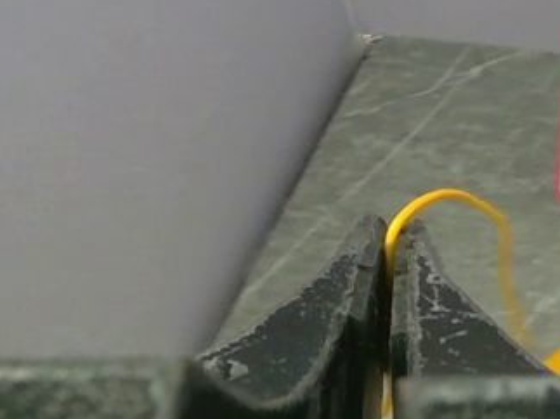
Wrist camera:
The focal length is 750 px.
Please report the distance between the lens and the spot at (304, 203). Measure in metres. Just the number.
0.772
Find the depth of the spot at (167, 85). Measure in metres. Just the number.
0.631
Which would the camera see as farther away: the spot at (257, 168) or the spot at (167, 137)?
spot at (257, 168)
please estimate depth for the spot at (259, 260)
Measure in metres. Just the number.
0.750
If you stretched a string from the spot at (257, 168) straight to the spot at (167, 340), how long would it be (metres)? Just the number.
0.186
